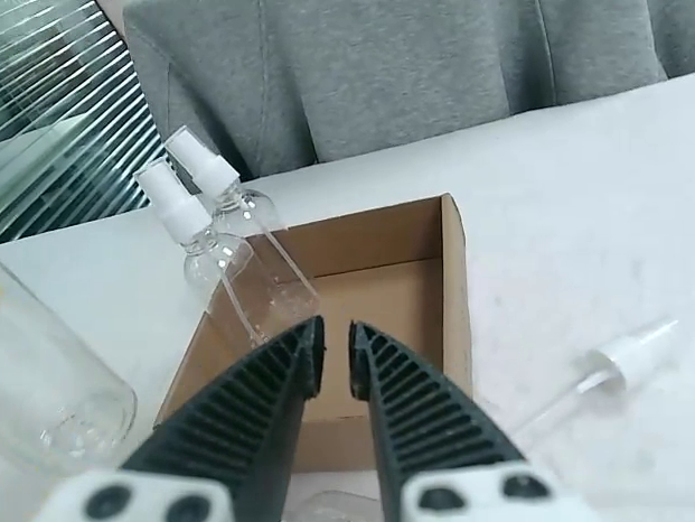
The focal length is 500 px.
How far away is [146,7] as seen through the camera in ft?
1.598

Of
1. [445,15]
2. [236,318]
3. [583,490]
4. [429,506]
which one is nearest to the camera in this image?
[429,506]

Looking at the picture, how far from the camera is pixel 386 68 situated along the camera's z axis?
1.536ft

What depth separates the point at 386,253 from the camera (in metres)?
0.369

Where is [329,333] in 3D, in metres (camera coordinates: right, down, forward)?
(-0.012, 0.050, 0.350)

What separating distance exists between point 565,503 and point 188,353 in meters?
0.259

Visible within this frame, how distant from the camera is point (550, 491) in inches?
3.00

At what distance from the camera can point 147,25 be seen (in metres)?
0.502

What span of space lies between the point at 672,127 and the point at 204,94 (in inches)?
17.88

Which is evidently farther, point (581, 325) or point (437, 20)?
point (437, 20)

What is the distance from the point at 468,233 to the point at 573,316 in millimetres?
110

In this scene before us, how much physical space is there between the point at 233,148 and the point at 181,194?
37.1 centimetres

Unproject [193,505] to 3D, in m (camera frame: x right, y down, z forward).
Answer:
(-0.022, 0.035, 0.073)

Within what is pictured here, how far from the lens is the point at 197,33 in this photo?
0.495 meters

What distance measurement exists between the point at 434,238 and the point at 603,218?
4.66 inches

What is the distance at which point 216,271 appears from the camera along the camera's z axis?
0.280 m

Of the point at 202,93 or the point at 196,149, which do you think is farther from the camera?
the point at 202,93

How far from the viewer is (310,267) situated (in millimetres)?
387

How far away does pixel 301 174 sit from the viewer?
542 mm

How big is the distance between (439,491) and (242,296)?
0.767 ft

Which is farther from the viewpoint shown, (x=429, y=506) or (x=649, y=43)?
(x=649, y=43)

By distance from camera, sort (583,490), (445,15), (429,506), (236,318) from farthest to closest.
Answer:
(445,15) → (236,318) → (583,490) → (429,506)

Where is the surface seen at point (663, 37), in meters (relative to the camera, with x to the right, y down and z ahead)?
(0.281, -0.199, 0.445)
